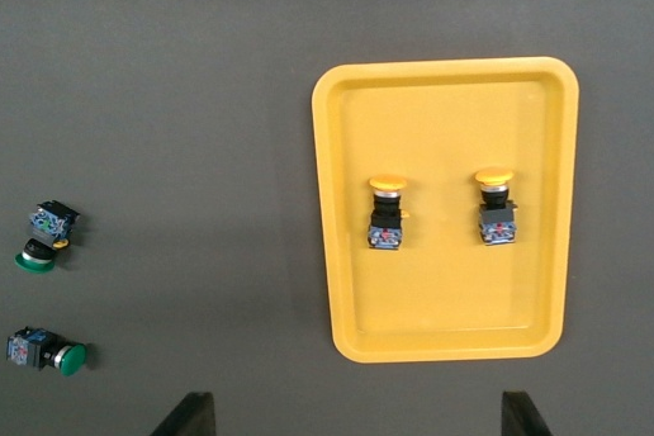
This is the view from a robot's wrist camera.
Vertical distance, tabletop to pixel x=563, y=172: 3.0 centimeters.
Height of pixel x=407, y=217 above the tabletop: 1.5 centimeters.
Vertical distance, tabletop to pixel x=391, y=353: 2.6 centimeters.
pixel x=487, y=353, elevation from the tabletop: 2.4 centimeters.
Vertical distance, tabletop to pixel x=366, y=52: 0.0 centimeters.
